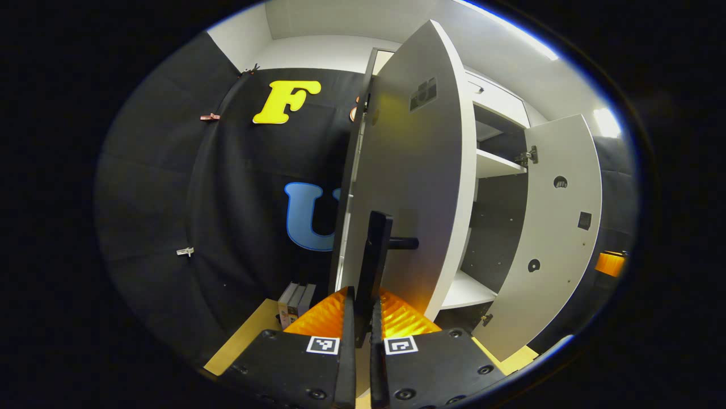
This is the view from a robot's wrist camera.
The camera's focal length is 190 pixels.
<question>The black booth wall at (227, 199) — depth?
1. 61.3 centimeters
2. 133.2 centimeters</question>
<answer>1.</answer>
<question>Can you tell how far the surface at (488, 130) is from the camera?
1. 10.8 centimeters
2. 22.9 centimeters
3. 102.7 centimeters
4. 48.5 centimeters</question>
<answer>4.</answer>
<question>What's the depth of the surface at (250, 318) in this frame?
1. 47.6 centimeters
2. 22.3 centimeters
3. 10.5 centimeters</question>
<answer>1.</answer>
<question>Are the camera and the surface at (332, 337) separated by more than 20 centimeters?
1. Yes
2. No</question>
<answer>2.</answer>
